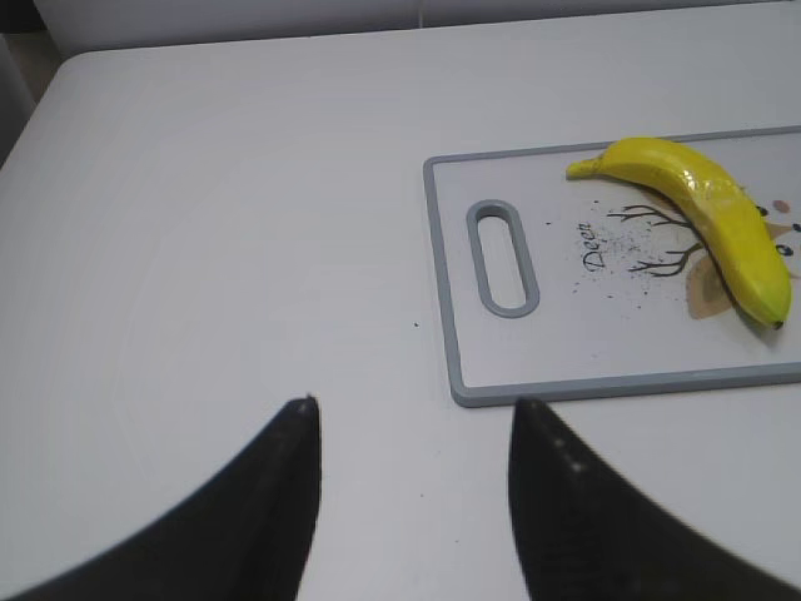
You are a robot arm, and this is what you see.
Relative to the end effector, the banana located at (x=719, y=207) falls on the right.
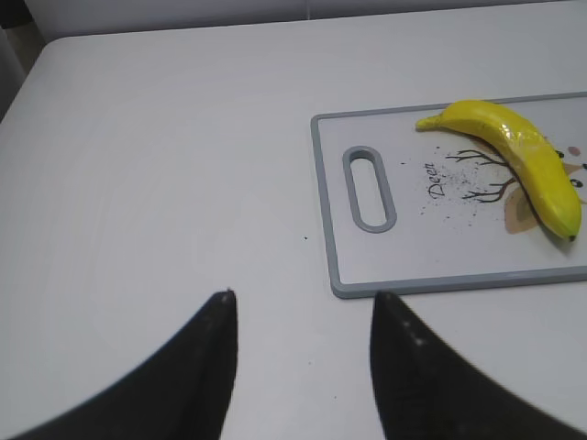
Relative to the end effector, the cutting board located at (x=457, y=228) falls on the right.
